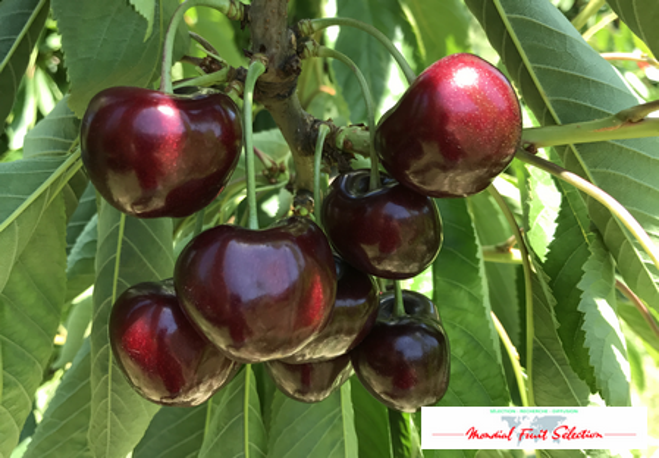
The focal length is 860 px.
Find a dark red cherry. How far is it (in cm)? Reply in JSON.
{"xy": [259, 288], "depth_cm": 14.8}
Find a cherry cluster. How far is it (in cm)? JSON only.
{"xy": [297, 257], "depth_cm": 15.0}
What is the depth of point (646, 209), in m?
0.190
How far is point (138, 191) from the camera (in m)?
0.150
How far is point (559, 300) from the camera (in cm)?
21.1
